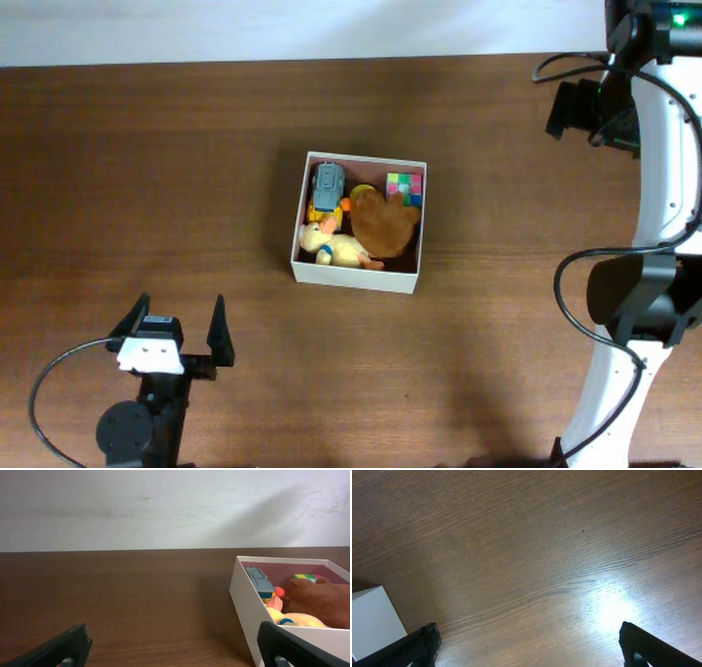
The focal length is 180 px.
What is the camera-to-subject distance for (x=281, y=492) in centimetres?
57.0

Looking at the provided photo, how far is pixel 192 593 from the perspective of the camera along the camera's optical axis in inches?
16.31

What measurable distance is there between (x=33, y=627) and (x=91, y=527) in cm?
35.1

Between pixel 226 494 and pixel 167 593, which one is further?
pixel 226 494

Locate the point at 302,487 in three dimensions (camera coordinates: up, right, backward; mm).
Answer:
(262, 411, -569)

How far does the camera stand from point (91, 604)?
372mm

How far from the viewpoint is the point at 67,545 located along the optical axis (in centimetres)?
59.5

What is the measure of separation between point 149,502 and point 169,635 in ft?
1.348

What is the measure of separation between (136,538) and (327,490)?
656mm

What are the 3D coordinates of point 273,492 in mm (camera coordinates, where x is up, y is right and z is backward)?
(247, 317, -568)

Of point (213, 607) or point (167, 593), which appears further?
point (167, 593)

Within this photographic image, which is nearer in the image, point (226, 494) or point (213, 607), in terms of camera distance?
point (213, 607)

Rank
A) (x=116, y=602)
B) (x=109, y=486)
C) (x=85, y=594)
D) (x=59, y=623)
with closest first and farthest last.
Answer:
(x=59, y=623)
(x=116, y=602)
(x=85, y=594)
(x=109, y=486)

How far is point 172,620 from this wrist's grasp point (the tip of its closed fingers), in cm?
25.1

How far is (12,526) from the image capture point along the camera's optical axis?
21.69 inches

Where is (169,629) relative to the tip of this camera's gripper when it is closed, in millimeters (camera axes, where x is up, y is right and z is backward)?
(-75, -9, -225)

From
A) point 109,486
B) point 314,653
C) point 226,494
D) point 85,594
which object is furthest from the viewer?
point 226,494

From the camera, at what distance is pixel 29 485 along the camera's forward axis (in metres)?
0.503

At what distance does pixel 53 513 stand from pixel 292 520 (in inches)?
31.25

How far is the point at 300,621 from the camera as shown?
26.5 cm

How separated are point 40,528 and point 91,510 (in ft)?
0.583

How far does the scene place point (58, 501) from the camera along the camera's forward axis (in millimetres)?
527

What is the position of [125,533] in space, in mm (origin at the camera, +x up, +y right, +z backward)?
(119, -165, -592)

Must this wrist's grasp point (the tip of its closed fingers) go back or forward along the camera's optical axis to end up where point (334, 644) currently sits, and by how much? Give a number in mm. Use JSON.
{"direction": "forward", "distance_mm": 119}

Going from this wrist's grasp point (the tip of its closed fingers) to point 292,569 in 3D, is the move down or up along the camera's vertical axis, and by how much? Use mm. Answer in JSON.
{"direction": "up", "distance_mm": 33}

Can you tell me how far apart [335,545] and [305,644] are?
850mm

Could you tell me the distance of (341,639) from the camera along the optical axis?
0.210 metres
